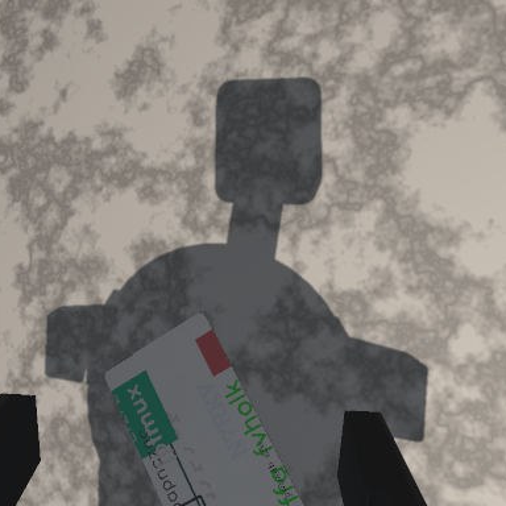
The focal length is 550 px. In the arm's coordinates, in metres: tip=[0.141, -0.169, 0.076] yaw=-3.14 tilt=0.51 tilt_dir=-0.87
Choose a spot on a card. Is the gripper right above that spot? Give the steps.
Card: at (198, 423)
Where the gripper would land: (296, 379)
Offset right in the image: about -0.039 m
Offset up in the image: about -0.021 m
Image right, in the arm's axes = (cos(yaw), sin(yaw)) = (cos(-3.14), sin(-3.14)) = (-1.000, -0.002)
Image up, in the arm's axes = (-sin(yaw), cos(yaw)) = (0.002, -1.000)
Move = offset right * image right + offset up * image up = -0.039 * (-1.000, -0.002) + (-0.021) * (0.002, -1.000) = (0.039, 0.021) m
Target = tip + move = (0.141, -0.169) + (0.039, 0.021) = (0.180, -0.148) m
Length of the move = sqrt(0.039^2 + 0.021^2) = 0.044 m
Lined up (within 0.02 m)? 0.044 >= 0.02, so no
